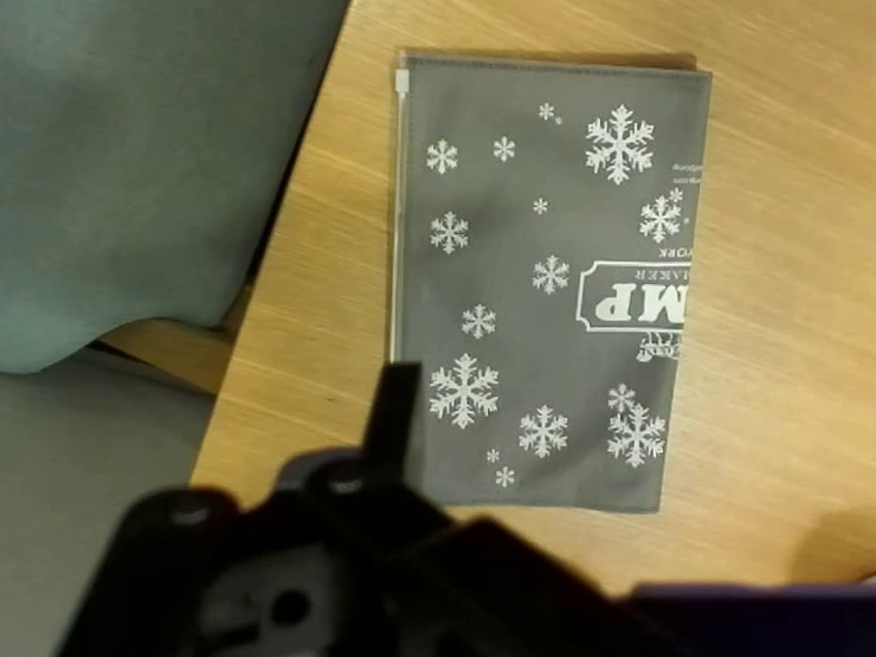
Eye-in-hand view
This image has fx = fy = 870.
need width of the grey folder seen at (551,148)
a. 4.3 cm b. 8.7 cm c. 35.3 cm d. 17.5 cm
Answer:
d
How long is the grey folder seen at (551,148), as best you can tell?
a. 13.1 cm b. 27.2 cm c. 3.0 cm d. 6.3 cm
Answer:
b
